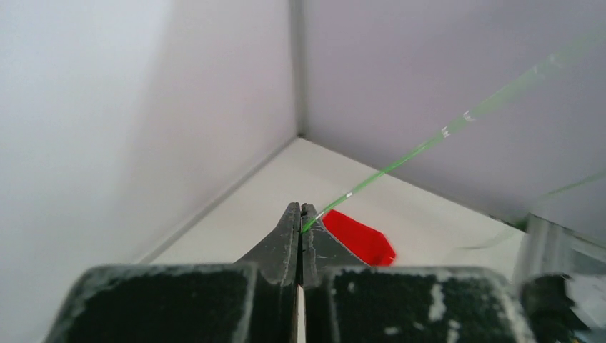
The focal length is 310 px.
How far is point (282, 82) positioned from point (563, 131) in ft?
2.33

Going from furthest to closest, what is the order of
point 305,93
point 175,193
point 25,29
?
point 305,93 > point 175,193 > point 25,29

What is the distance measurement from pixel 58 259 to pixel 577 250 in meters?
1.12

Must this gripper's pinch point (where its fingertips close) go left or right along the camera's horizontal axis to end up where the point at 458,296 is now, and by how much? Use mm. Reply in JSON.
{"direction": "right", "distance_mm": 17}

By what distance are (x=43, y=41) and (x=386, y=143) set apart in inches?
31.82

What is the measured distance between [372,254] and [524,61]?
0.52m

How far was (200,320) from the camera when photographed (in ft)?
0.10

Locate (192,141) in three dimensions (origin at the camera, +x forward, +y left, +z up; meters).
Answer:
(0.740, 0.270, 0.076)

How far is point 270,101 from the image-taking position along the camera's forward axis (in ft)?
3.03

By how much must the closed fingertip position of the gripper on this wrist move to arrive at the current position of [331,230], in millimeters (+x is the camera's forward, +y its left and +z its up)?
(606, -67, -125)

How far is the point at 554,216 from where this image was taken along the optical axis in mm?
756

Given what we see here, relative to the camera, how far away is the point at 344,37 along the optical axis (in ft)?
2.71

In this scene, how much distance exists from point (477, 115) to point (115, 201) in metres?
0.84

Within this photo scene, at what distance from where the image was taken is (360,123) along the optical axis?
954 millimetres

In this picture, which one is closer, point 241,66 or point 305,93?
point 241,66

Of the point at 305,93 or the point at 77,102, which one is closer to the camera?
the point at 77,102

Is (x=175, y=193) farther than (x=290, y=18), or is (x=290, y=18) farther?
(x=290, y=18)

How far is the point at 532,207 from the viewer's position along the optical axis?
779 mm

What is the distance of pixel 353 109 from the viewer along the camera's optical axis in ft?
3.09

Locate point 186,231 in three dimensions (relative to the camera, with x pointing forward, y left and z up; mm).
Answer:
(796, 306, -154)

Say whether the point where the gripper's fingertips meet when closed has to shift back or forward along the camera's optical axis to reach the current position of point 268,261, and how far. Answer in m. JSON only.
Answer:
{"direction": "back", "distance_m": 0.070}

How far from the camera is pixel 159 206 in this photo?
0.73 meters

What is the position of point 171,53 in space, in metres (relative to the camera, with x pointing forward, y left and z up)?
(0.616, 0.269, 0.241)

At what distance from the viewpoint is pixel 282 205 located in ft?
2.79

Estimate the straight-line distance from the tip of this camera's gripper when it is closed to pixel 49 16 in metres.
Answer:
0.54

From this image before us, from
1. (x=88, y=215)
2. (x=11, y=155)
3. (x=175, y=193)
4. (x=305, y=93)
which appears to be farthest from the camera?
(x=305, y=93)
